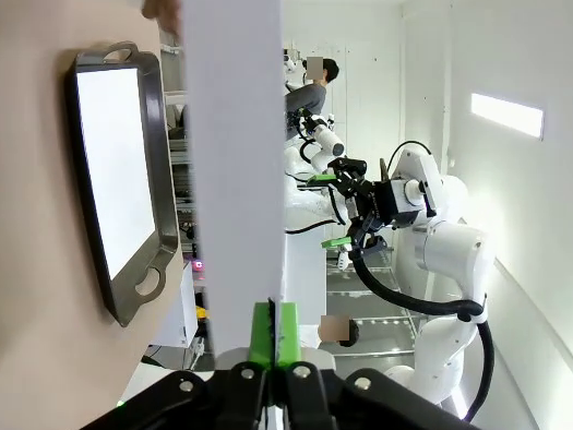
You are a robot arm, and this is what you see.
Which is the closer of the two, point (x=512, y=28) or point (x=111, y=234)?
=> Point (x=111, y=234) is nearer.
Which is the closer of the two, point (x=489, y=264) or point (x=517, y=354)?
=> Point (x=489, y=264) is nearer.
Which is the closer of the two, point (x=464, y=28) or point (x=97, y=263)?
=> Point (x=97, y=263) is nearer.
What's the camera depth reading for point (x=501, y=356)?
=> The depth is 8.7 feet.
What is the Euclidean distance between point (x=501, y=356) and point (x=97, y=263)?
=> About 10.2 feet, straight-line.
